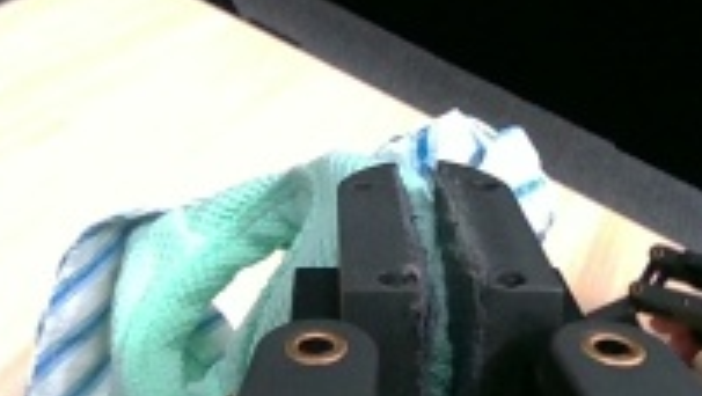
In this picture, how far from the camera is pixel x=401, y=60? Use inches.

About 66.2 in.

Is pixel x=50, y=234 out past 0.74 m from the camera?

No.

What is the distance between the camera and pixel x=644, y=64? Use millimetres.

About 1217 mm.

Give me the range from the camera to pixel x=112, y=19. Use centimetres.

About 52.3 cm.

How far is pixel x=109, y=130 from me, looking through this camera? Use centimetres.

About 44.3 cm.

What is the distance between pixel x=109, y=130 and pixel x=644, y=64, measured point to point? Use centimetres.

About 100.6 cm.

